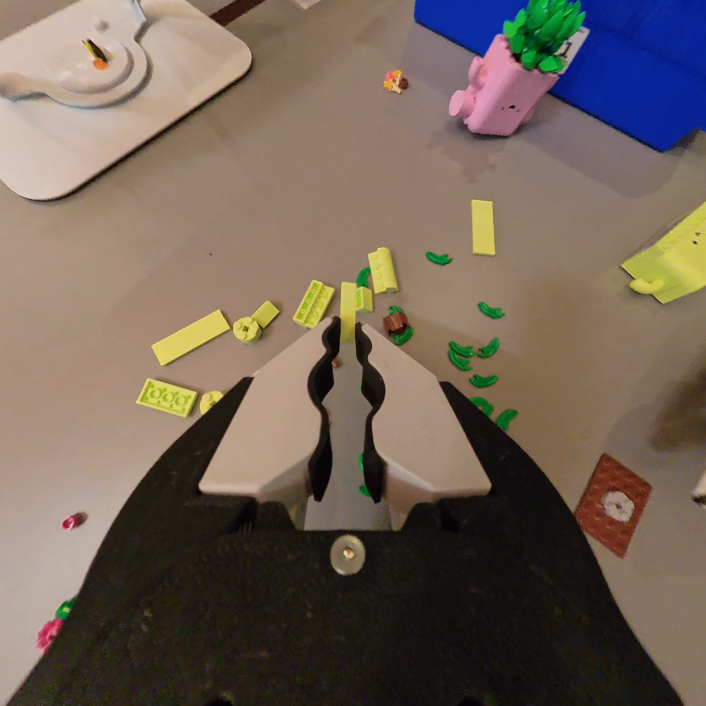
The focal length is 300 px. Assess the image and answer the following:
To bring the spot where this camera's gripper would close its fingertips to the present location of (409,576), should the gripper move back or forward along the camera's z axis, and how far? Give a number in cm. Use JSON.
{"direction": "back", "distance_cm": 10.5}

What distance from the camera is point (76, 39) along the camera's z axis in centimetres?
25.5

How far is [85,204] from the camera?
0.221 metres

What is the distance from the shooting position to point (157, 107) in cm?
24.3

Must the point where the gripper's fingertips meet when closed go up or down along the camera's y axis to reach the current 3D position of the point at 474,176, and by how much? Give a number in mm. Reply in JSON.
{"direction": "up", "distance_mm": 132}

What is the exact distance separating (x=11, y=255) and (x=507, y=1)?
42.7cm

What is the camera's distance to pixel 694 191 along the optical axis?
25.2 centimetres

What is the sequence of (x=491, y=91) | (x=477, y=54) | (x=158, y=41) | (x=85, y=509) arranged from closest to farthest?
(x=85, y=509), (x=491, y=91), (x=158, y=41), (x=477, y=54)

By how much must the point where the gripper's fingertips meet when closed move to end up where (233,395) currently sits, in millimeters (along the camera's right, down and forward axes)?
(-36, 27, -63)

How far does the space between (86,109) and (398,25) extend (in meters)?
0.291

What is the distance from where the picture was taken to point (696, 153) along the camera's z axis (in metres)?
0.263

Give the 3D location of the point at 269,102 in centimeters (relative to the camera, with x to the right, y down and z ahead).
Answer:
(-7.2, -21.7, 25.7)

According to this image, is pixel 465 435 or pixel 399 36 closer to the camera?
pixel 465 435

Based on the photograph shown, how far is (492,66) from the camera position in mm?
213

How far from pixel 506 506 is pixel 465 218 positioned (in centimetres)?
22.9

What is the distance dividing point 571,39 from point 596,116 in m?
0.065

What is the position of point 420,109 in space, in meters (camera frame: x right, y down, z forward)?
(0.060, -0.216, 0.263)

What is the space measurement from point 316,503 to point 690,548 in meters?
0.225

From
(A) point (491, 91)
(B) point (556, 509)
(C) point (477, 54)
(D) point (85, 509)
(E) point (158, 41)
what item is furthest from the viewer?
(C) point (477, 54)

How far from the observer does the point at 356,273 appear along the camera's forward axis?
0.217 metres

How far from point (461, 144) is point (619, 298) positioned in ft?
0.583

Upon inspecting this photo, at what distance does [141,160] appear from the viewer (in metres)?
0.234

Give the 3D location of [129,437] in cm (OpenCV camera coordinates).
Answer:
(-13.6, 5.1, 18.0)

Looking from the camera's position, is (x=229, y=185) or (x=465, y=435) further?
(x=229, y=185)

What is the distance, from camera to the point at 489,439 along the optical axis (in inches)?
2.98

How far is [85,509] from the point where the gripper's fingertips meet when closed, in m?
0.185
